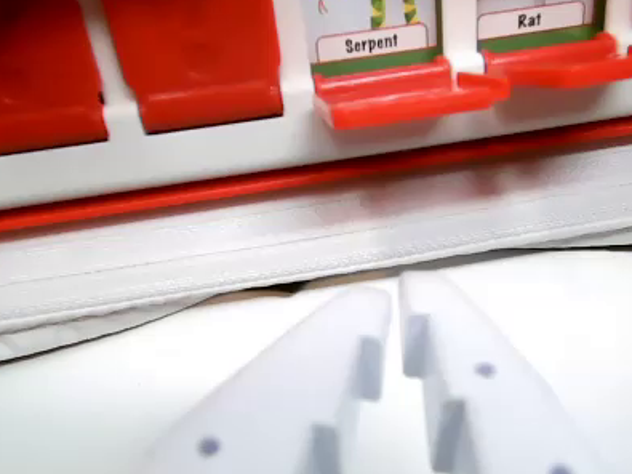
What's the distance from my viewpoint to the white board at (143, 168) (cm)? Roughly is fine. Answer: 11 cm, roughly.
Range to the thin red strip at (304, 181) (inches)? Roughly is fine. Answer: It's 4 in away.
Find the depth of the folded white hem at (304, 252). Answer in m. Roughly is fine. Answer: Its depth is about 0.12 m.
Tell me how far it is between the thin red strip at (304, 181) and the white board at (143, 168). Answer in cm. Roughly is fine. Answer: They're about 3 cm apart.
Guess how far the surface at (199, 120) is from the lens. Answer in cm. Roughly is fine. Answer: 10 cm from the camera.
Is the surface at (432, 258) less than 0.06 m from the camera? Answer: no
